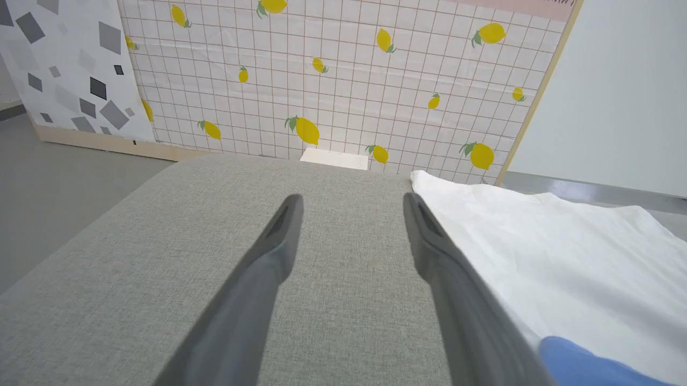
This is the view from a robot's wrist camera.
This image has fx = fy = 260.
(1) the garment seen at column 564, row 252 further than 0.6 meters from cam
Solution: no
(2) Can you tell how far the lemon-print panel seen at column 348, row 80 is from the camera?
Solution: 0.788 meters
(3) what is distance of the spot at column 381, row 43 to the camera
Solution: 0.726 meters
(4) Calculate the distance from the spot at column 603, row 338 to the garment seen at column 564, row 252.
Solution: 0.097 meters
